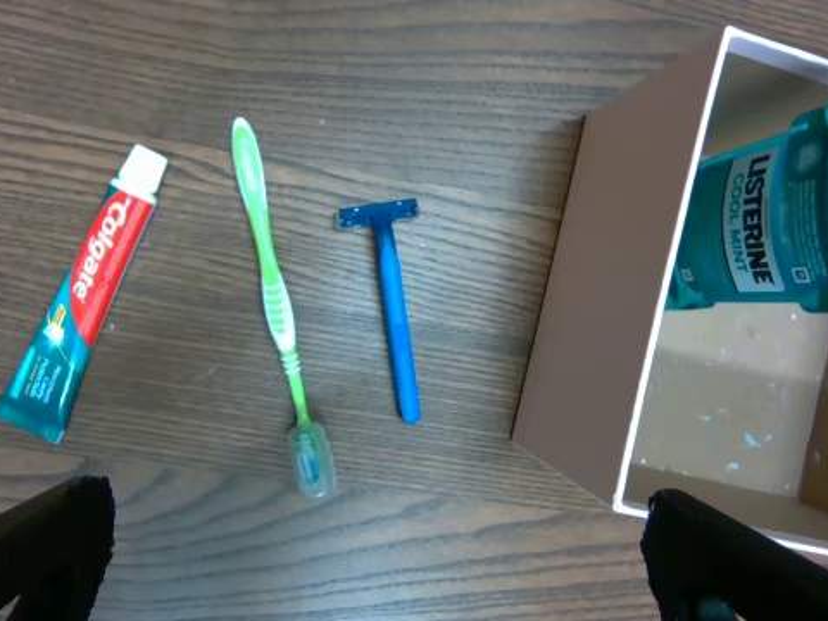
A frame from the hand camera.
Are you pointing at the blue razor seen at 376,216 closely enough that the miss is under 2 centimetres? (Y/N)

Y

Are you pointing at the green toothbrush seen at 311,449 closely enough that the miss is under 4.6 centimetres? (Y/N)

N

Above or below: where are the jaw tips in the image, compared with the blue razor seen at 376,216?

below

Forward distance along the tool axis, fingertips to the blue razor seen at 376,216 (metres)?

0.201 metres

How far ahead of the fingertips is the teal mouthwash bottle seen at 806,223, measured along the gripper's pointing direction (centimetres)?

11.5 centimetres

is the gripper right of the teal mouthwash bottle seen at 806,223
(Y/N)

N

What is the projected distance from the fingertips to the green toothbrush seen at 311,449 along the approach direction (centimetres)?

14.0 centimetres

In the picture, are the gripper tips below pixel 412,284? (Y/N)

Y

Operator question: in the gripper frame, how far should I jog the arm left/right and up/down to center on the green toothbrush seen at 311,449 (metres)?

0.030 metres left, 0.104 metres down

